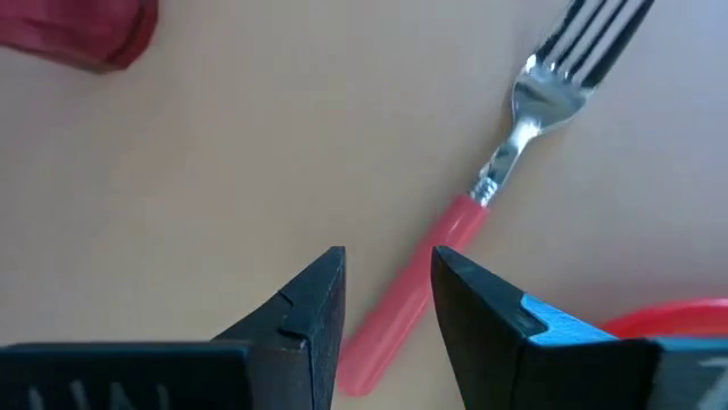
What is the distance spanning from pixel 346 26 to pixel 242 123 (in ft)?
0.213

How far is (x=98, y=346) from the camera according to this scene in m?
0.035

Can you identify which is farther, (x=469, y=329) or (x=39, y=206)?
(x=39, y=206)

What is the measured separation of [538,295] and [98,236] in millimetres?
216

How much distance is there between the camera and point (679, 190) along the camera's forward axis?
133 millimetres

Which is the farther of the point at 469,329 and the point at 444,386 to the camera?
the point at 444,386

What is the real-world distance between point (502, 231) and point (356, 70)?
9.2 centimetres

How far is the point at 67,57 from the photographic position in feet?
0.572

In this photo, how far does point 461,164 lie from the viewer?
0.151 meters

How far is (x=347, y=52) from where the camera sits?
163 mm

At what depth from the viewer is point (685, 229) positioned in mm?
132

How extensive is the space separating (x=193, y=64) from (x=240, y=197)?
72 millimetres

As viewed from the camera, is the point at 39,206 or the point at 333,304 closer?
the point at 333,304

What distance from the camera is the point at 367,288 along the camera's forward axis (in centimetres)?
16.0

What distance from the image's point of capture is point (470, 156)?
5.92 inches

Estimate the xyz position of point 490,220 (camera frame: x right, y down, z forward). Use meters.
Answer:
(0.052, 0.006, 0.148)

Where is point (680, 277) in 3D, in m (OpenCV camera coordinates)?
(0.115, 0.026, 0.132)

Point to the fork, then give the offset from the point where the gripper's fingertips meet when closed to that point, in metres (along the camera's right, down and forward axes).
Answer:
(452, 232), offset (0.026, -0.007, 0.039)
